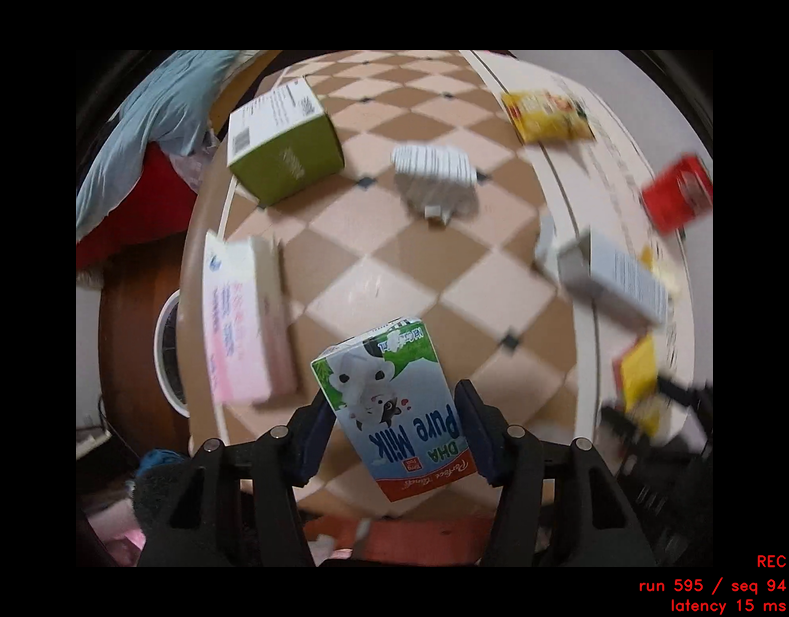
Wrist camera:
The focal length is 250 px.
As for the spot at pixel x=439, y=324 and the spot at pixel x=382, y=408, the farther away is the spot at pixel x=439, y=324.
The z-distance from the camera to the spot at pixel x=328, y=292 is 14 centimetres.
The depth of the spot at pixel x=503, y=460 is 6 centimetres.
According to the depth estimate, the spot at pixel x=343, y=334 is 14 centimetres from the camera.
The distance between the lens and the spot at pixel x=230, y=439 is 14 centimetres.
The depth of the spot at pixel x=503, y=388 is 13 centimetres.
